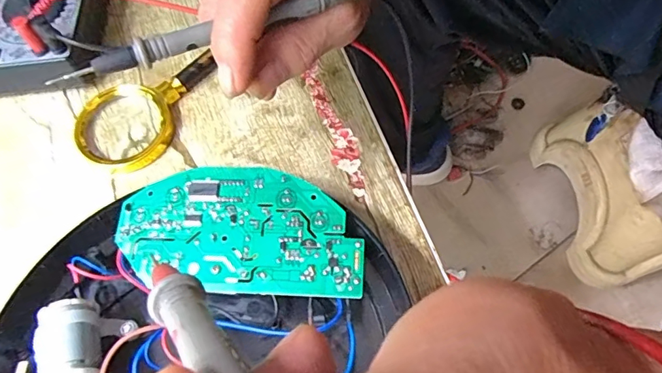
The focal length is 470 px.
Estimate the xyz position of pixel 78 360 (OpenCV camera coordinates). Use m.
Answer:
(-0.124, 0.085, 0.231)

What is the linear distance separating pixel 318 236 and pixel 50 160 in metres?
0.218

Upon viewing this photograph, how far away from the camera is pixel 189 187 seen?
0.283 meters

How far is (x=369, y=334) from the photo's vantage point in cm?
26.3

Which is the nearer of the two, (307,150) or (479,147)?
(307,150)

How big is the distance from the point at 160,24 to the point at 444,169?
578 millimetres

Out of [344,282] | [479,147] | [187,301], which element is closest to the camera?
[187,301]

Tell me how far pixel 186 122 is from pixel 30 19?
0.386 feet

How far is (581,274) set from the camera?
763 millimetres

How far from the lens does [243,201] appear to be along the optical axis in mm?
278

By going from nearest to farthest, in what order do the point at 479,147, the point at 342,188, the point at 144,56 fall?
the point at 144,56 < the point at 342,188 < the point at 479,147

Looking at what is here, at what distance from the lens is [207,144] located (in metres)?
0.345

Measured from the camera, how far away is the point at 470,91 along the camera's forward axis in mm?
928

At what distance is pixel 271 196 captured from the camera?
0.909 ft

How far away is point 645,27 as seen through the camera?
0.437 metres

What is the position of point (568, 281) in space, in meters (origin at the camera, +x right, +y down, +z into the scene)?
(0.390, 0.156, 0.775)

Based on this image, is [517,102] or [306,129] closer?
[306,129]

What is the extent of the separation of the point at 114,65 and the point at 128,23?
0.221 metres

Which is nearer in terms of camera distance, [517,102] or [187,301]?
[187,301]

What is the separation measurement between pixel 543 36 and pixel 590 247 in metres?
0.401

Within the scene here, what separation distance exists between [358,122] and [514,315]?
0.291 metres

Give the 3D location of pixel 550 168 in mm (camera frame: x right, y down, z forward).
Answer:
(395, -32, 852)

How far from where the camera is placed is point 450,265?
77.4 centimetres
